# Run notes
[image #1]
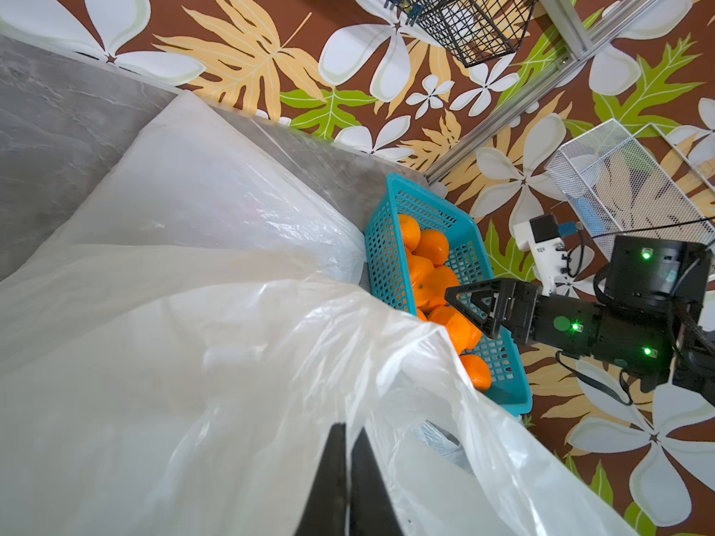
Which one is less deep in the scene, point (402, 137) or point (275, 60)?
point (275, 60)
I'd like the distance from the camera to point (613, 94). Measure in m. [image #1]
0.617 metres
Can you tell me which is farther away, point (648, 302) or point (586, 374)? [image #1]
point (586, 374)
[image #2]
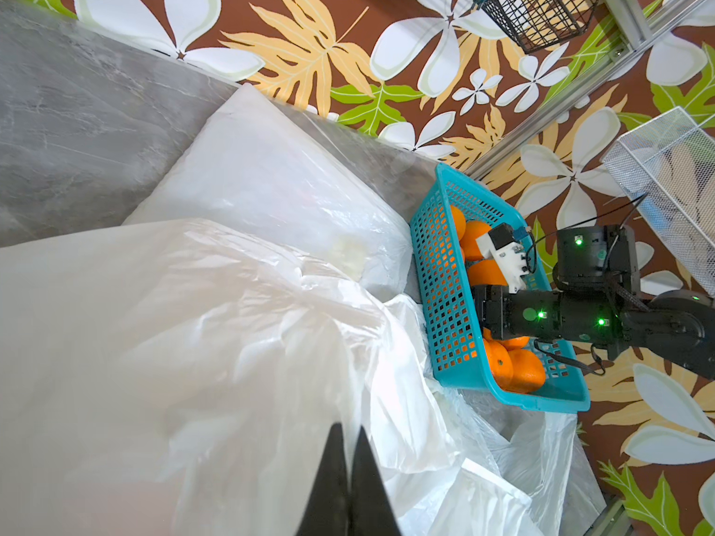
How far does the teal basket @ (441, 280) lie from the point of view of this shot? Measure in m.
0.457 metres
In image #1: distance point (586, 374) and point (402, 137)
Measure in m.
0.599 metres
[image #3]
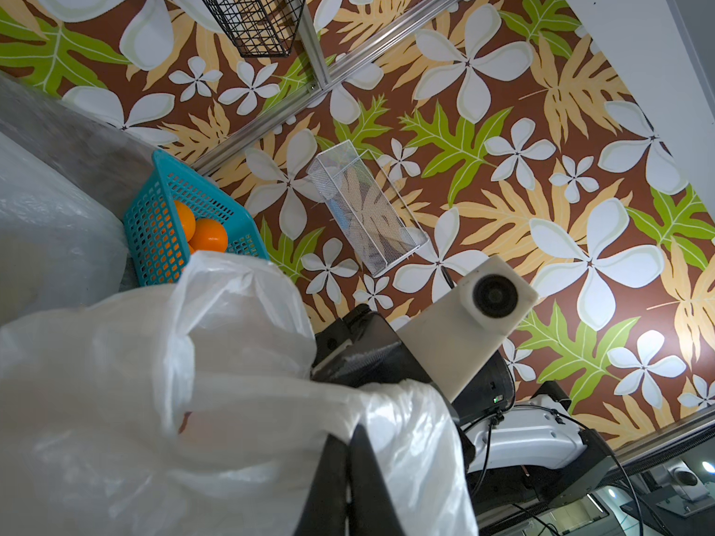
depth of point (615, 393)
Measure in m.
0.700 metres
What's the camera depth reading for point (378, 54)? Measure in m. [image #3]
0.773 metres
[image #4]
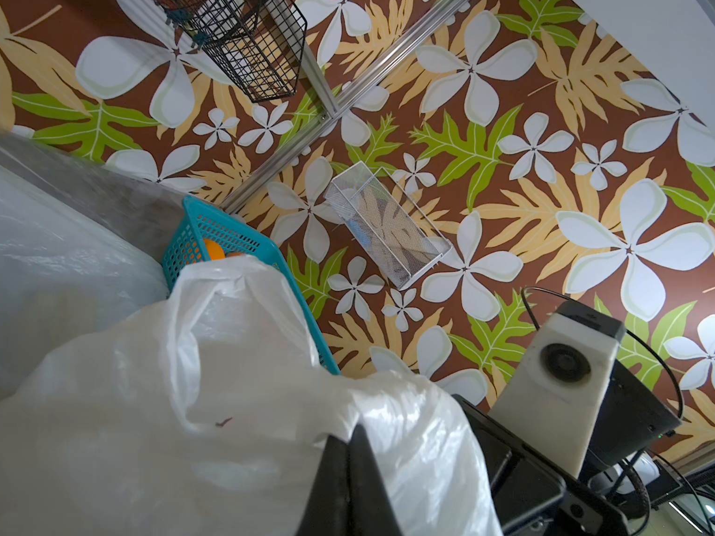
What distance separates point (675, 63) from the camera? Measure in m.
0.771 metres
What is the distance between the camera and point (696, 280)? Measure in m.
0.641 metres
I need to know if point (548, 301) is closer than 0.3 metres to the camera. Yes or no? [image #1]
no
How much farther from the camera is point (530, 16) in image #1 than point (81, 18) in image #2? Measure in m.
0.138 metres
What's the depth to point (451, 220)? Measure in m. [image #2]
0.462 metres
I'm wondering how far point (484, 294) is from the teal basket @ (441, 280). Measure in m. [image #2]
0.061 metres
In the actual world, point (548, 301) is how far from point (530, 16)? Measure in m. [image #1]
0.449 metres
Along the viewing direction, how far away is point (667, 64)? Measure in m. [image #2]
0.606 metres
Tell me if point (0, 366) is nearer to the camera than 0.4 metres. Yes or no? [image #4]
yes
